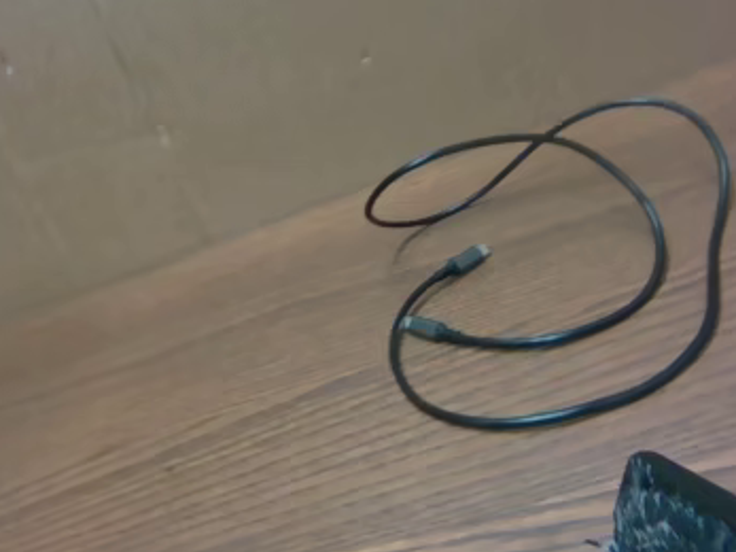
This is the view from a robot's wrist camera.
Looking at this photo, what's the depth of point (480,179)? No need to be exact.
572mm

Depth reading at point (622,402)? No need to be exact.
334mm

Distance from point (720,156) to point (622,402)? No need to be exact.
224mm

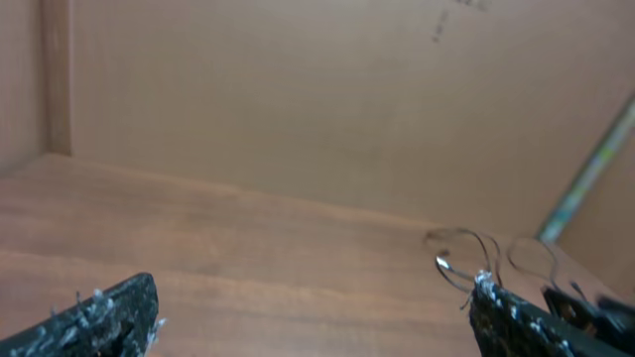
Looking at this photo, what's the depth of point (557,305)? No need to be exact.
478mm

Depth reading at point (395,173)? No need to be exact.
978mm

Distance from point (557,305) to point (395,173)? No need to be exact.
556mm

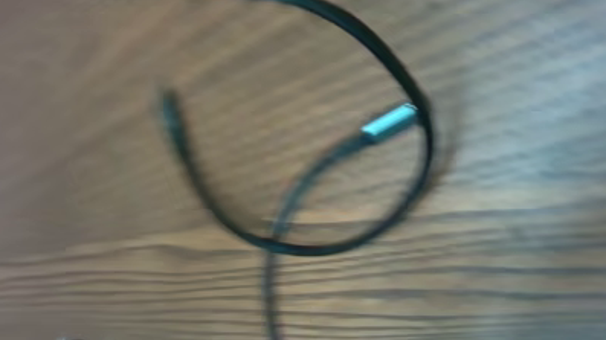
Looking at this photo, what's the depth of point (379,311)? No need to be exact.
211mm

Depth reading at point (501,54)? No need to be exact.
185mm

Distance from point (379,311) to point (451,287)? No need to be exact.
35mm

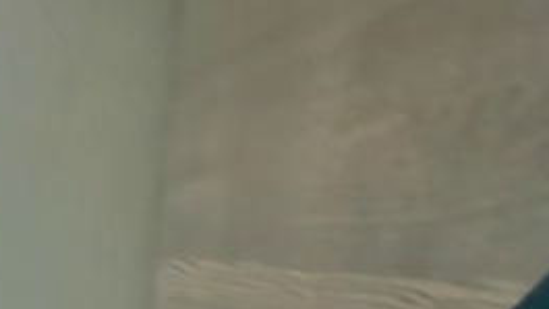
Looking at this photo, what's the depth of point (384,297)? No need to be exact.
480mm

Depth reading at point (382,92)? No need to be exact.
527mm

Distance from point (185,139) to point (11,222)? No need to be exact.
231mm

